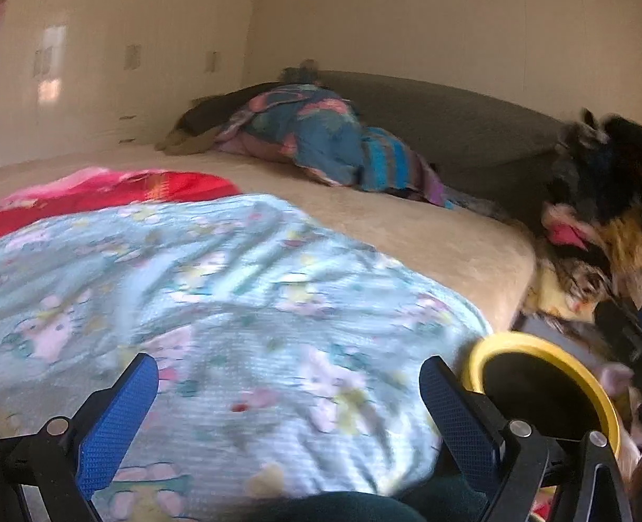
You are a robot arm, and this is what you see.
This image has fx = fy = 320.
distance camera the spot at 301,485
Report lengths in inches. -> 8.1 inches.
Which one is more in the foreground, the spot at 386,24 or the light blue cartoon-print quilt at 186,303? -> The light blue cartoon-print quilt at 186,303.
Give me the depth of the spot at 334,55. Report lengths in inches. -> 83.3 inches.
What is the true 3D distance from the spot at 301,485 to the spot at 98,175? Report lengths in inches. -> 35.1 inches.
How far into the scene is the spot at 262,144, counting from the camera? Report lengths in inches. -> 56.8 inches.
